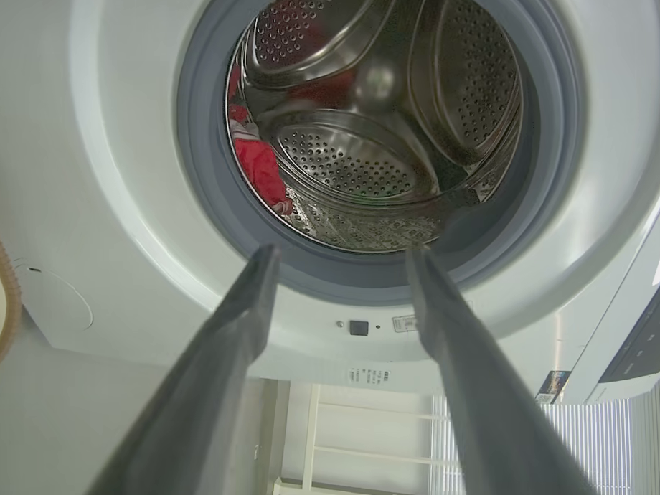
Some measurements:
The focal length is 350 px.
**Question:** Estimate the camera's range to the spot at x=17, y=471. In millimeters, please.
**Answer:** 517 mm or so.

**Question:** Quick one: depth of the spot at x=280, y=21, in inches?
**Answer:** 23.2 in, roughly.

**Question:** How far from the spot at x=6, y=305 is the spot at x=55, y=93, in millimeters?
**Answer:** roughly 209 mm

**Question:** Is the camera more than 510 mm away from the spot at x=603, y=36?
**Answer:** No

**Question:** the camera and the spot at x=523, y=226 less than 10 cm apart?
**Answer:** No

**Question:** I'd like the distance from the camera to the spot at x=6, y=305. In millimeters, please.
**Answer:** The spot at x=6, y=305 sits about 350 mm away.

